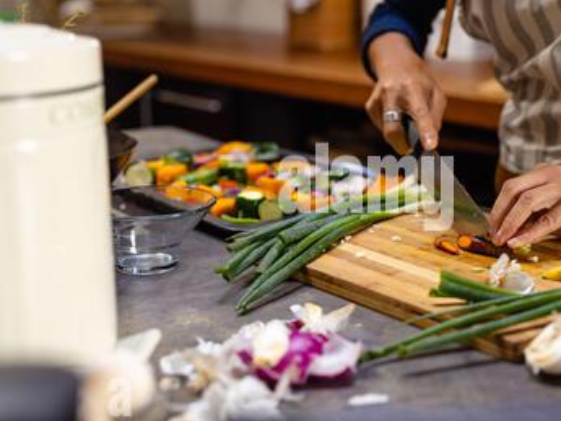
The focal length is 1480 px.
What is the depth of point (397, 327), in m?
1.425
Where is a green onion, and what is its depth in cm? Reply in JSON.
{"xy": [522, 317], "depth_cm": 133.8}
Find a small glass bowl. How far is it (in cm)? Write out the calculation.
Pixel: (155, 225)
Endpoints: (116, 262), (199, 189)
Apparent span = √((199 - 116)² + (262 - 189)²) = 111 px
Physical span ≈ 11.8 cm
Distance = focal length × physical span / apparent span = 1480 × 11.8 / 111 = 157.3 cm
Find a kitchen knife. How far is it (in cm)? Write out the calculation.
Pixel: (447, 176)
Endpoints: (404, 119), (480, 234)
Apparent span = √((480 - 404)² + (234 - 119)²) = 138 px
Physical span ≈ 15.4 cm
Distance = focal length × physical span / apparent span = 1480 × 15.4 / 138 = 165.2 cm
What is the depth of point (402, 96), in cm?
187.7
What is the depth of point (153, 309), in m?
1.454
